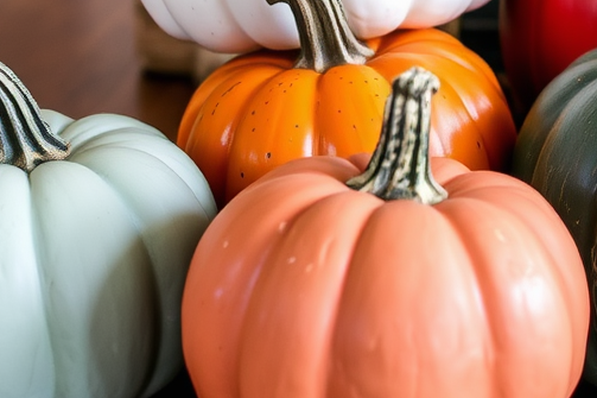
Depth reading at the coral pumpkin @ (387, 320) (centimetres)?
Around 69.1 centimetres.
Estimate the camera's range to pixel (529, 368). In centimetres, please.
Around 70.9 centimetres.
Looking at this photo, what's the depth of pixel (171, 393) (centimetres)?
Around 78.9 centimetres.
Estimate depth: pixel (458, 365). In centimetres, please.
Around 69.5 centimetres.
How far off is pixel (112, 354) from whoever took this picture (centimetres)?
Around 74.6 centimetres.
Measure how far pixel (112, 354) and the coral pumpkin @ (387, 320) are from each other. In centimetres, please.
Around 12.1 centimetres.
